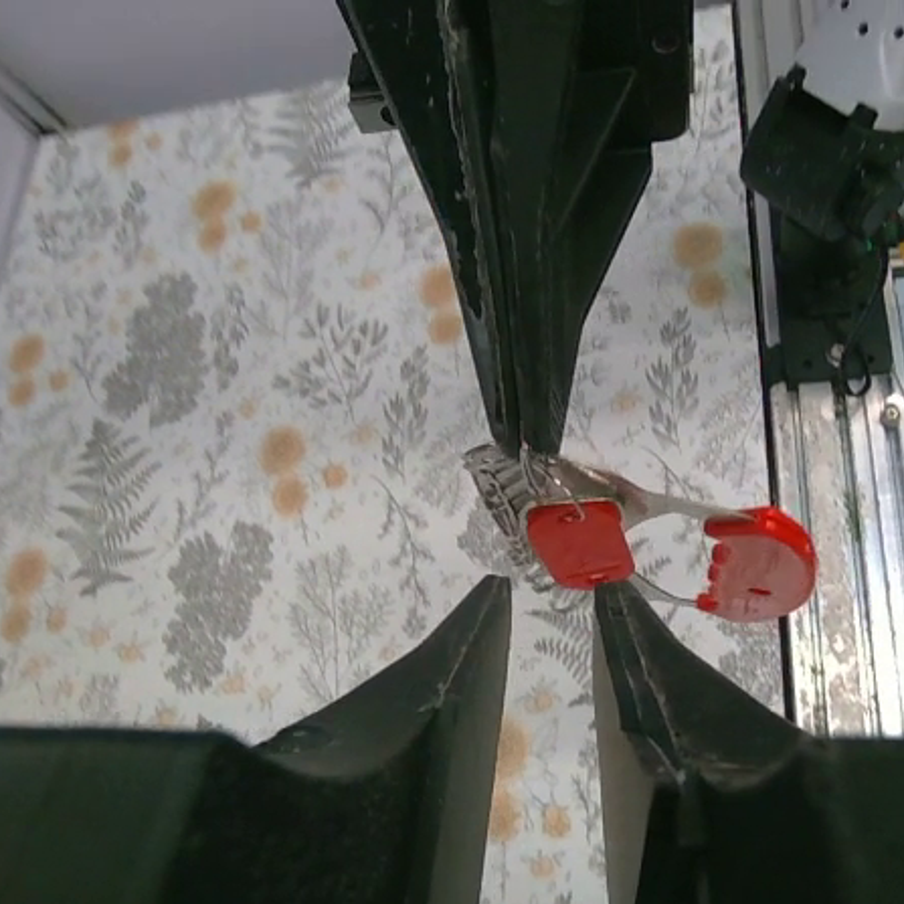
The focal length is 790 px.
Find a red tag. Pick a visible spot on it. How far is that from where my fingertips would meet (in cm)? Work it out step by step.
Where the fingertips would meet: at (544, 594), depth ≈ 14.9 cm
Red tag: at (585, 551), depth ≈ 17.5 cm
Forward = object depth − fingertip depth = 17.5 − 14.9 = 2.6 cm
Right of the fingertips ≈ 0.8 cm
Down from the fingertips ≈ -0.6 cm
Total distance = √(forward² + right² + down²) = √(2.6² + 0.8² + (-0.6)²) = 2.8 cm
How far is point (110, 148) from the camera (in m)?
0.78
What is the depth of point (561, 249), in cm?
15.5
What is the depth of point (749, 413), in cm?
53.7
